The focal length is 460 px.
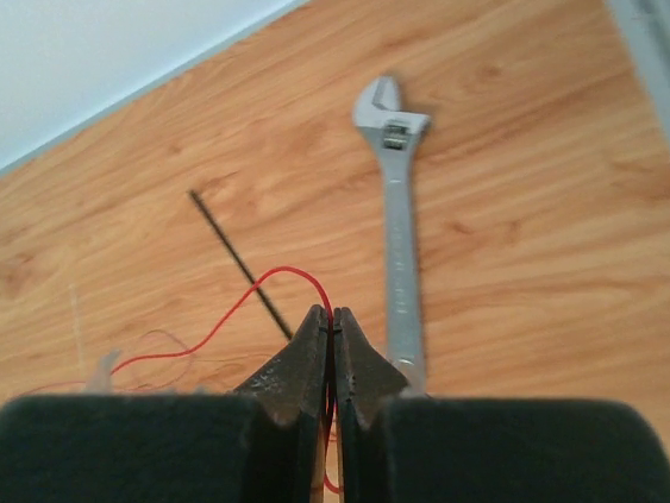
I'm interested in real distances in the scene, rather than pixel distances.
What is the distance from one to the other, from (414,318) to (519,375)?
0.258 ft

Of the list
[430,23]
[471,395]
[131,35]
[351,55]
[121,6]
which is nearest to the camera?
[471,395]

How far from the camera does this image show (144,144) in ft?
1.678

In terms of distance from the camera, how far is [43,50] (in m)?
0.478

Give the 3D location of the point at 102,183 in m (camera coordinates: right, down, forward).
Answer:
(-0.267, -0.078, 0.530)

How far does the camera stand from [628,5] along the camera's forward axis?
1.076 feet

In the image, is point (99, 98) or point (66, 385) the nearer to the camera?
point (66, 385)

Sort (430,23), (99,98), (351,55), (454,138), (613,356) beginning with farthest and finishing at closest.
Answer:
(99,98)
(351,55)
(430,23)
(454,138)
(613,356)

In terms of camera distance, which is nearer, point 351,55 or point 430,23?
point 430,23

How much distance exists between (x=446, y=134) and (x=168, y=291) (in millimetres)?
297

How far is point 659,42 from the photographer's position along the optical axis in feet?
1.040

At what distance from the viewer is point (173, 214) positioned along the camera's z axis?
471 millimetres

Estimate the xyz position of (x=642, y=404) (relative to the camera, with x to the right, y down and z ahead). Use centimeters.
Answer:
(18.2, 9.1, 27.0)

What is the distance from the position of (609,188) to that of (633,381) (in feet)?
0.401

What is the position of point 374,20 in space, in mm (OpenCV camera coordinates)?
(35, -205, 411)

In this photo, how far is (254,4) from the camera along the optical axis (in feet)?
1.528

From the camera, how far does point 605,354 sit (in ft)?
0.932

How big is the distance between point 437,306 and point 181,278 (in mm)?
251

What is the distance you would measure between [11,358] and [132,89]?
13.75 inches

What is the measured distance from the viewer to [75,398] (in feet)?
0.134

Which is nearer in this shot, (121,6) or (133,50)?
(121,6)

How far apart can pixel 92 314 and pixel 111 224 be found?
10.0 centimetres

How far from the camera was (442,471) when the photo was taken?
3.7cm
